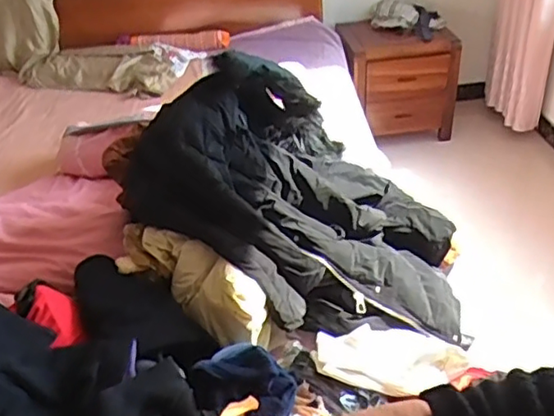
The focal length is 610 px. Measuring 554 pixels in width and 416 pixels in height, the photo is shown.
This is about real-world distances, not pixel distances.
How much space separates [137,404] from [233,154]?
1.565 ft

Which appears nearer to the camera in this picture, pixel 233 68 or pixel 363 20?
pixel 233 68

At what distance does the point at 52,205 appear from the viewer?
1.504 metres

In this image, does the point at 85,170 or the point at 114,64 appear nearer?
the point at 85,170

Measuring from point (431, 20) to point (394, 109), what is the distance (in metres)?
0.487

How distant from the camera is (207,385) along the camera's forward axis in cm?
99.4

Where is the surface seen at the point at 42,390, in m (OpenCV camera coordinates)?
(-0.339, 0.263, 0.896)

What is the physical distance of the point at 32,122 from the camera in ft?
6.437

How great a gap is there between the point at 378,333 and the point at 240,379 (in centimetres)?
27.9

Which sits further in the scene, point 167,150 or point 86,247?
point 86,247

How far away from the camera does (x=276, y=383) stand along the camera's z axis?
97.5 centimetres

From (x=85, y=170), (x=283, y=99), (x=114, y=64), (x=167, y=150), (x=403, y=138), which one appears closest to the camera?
(x=167, y=150)

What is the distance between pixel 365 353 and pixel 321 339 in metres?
0.082

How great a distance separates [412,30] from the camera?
2.301 meters

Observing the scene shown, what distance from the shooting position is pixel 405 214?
132.6cm

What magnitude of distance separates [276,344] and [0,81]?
4.944 ft

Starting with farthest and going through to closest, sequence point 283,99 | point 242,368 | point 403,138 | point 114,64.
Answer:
point 403,138 → point 114,64 → point 283,99 → point 242,368

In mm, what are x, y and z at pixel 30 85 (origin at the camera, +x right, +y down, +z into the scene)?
(-850, -421, 2141)

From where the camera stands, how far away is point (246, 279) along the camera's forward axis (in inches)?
40.93

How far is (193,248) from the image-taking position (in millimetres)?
1114

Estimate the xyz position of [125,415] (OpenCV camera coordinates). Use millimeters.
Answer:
(-207, 285, 847)

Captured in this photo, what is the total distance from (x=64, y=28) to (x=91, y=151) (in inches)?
30.48

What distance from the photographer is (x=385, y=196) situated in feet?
4.324
